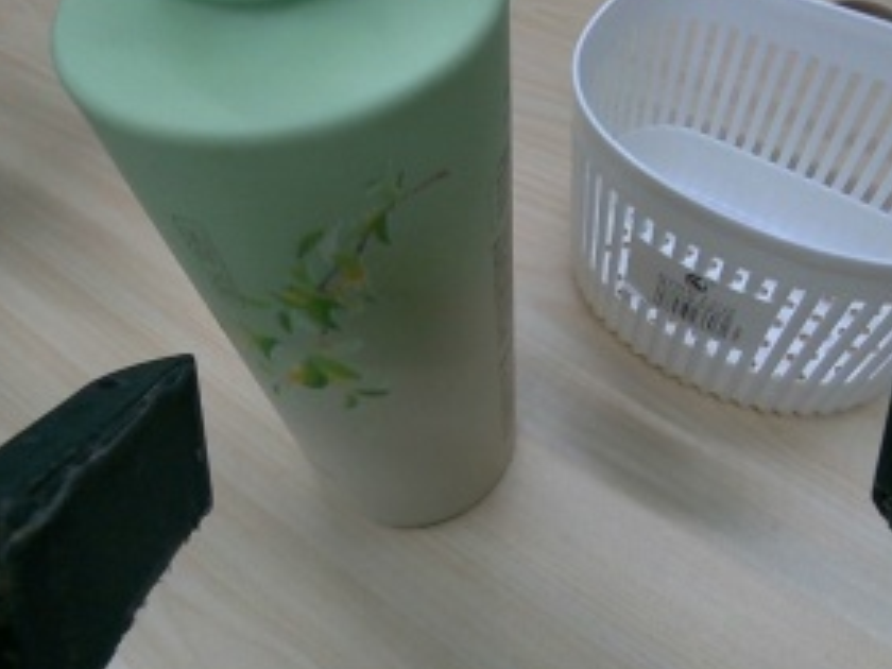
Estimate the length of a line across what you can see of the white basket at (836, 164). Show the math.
Physical span ≈ 14.1 cm
Opposite edges: (844, 11), (844, 406)
Apparent span = 406 - 11 = 395 px
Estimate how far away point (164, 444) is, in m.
0.08
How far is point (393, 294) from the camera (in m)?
0.14
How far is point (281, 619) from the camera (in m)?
0.23
